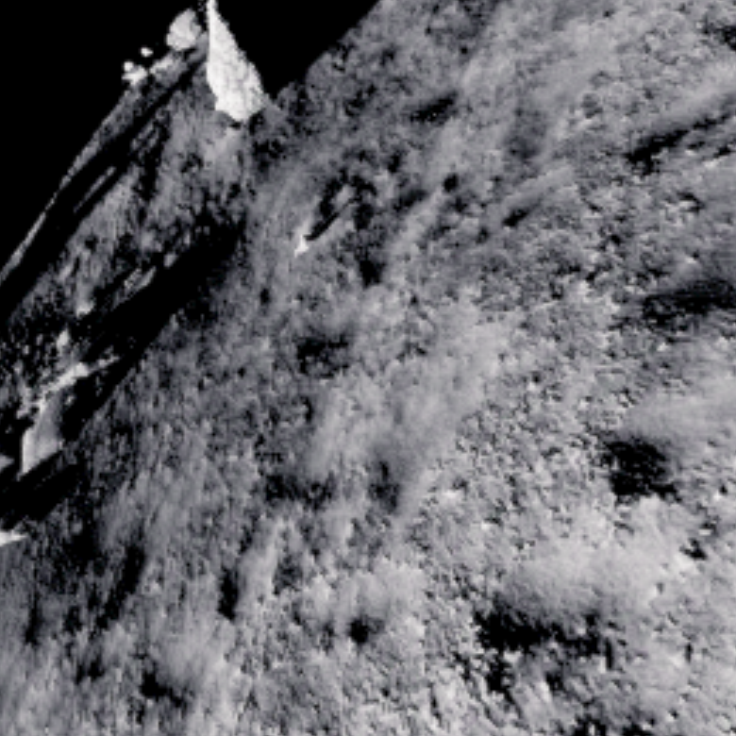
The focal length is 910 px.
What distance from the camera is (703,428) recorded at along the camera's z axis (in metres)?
4.62

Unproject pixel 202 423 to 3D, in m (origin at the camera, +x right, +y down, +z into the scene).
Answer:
(-2.06, 0.71, 10.93)

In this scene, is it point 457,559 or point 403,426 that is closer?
point 457,559

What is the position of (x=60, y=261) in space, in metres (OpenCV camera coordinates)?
(-7.11, -2.32, 20.71)

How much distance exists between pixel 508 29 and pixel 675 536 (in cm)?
944

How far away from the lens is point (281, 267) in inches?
495

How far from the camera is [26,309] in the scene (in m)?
20.3

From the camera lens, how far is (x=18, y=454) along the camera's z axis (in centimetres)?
1492

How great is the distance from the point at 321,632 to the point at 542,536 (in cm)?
190

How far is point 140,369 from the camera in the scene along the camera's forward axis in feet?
45.4

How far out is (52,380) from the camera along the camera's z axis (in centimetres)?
1505

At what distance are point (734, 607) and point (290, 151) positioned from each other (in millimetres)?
13188

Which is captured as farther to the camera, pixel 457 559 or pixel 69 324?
pixel 69 324

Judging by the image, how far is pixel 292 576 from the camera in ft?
23.0

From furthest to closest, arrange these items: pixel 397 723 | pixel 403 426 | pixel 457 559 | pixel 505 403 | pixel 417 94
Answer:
pixel 417 94
pixel 403 426
pixel 505 403
pixel 457 559
pixel 397 723

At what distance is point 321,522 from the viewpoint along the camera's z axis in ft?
23.8

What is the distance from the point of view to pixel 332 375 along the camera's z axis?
9264 mm

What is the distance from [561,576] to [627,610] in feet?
1.72

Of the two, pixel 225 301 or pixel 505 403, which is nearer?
pixel 505 403

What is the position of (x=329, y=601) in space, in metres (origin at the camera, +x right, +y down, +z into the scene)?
(-0.29, 1.68, 6.27)

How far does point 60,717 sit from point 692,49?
26.6ft

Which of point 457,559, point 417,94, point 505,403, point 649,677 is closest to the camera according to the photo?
point 649,677

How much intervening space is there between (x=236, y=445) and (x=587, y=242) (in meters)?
4.40
